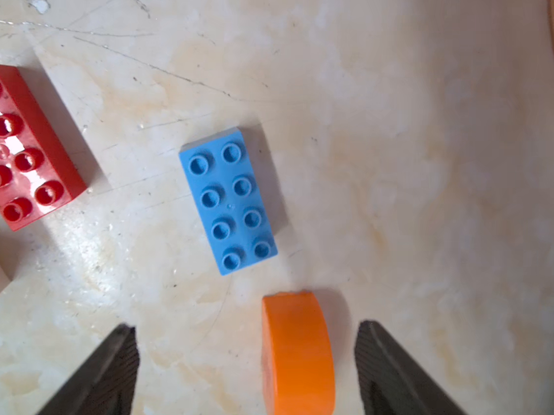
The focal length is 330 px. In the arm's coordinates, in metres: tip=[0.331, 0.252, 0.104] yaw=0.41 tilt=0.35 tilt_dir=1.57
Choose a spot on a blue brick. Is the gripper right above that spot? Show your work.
Blue brick: at (229, 200)
Spot straight below the gripper: (223, 247)
Offset right in the picture ≈ 0.003 m
Offset up in the picture ≈ 0.024 m
Picture right, in the arm's axes = (cos(yaw), sin(yaw)) = (cos(0.41), sin(0.41)) = (0.917, 0.399)
Picture up, in the arm's axes = (-sin(yaw), cos(yaw)) = (-0.399, 0.917)
Move = offset right × picture right + offset up × picture up = 0.003 × (0.917, 0.399) + 0.024 × (-0.399, 0.917) = (-0.007, 0.023) m
Target = tip + move = (0.331, 0.252) + (-0.007, 0.023) = (0.324, 0.275) m
Distance to move = √((-0.007)² + 0.023²) = 0.024 m
Lined up (within 0.02 m)? 0.024 ≥ 0.02, so no
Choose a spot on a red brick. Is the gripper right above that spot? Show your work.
Red brick: at (6, 146)
Spot straight below the gripper: (223, 247)
Offset right in the picture ≈ -0.097 m
Offset up in the picture ≈ 0.050 m
Picture right, in the arm's axes = (cos(yaw), sin(yaw)) = (cos(0.41), sin(0.41)) = (0.917, 0.399)
Picture up, in the arm's axes = (-sin(yaw), cos(yaw)) = (-0.399, 0.917)
Move = offset right × picture right + offset up × picture up = -0.097 × (0.917, 0.399) + 0.050 × (-0.399, 0.917) = (-0.109, 0.007) m
Target = tip + move = (0.331, 0.252) + (-0.109, 0.007) = (0.222, 0.259) m
Distance to move = √((-0.109)² + 0.007²) = 0.109 m
Lined up (within 0.02 m)? 0.109 ≥ 0.02, so no
